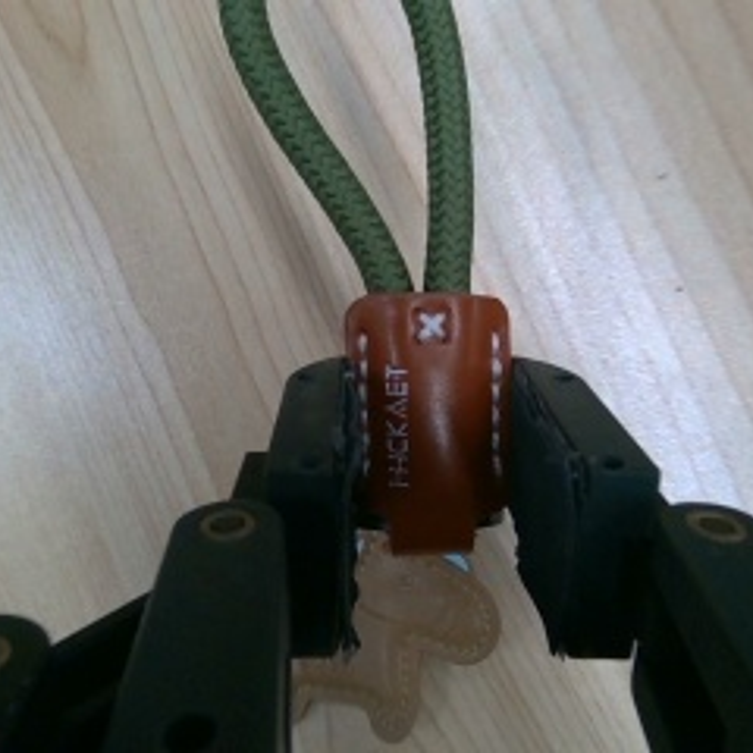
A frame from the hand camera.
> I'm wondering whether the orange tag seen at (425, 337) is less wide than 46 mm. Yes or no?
Yes
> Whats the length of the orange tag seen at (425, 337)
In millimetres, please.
Around 32 mm
